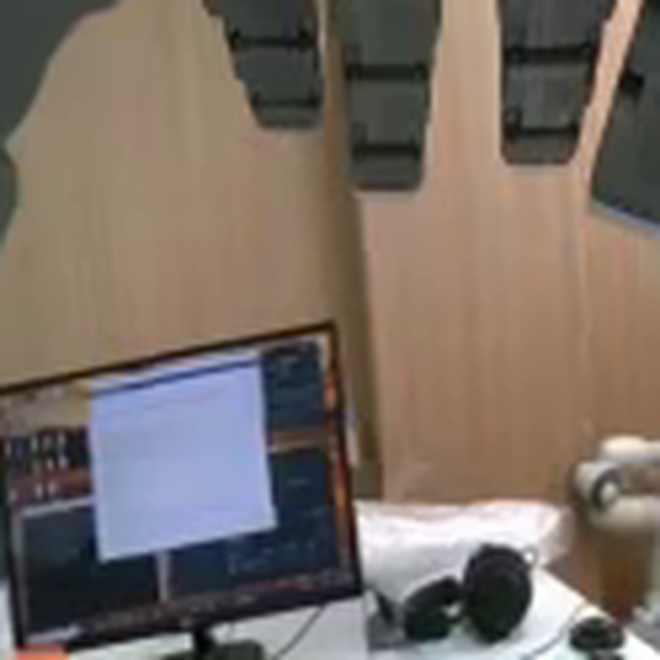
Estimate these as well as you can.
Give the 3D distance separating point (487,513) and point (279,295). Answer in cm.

Around 171.1 centimeters.

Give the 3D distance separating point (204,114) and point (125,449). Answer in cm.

Around 188.8 centimeters.

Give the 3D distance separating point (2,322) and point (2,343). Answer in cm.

Around 6.0 centimeters.

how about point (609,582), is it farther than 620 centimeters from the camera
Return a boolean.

False

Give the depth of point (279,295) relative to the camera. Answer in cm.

Around 287.9 centimeters.

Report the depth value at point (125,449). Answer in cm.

Around 111.8 centimeters.

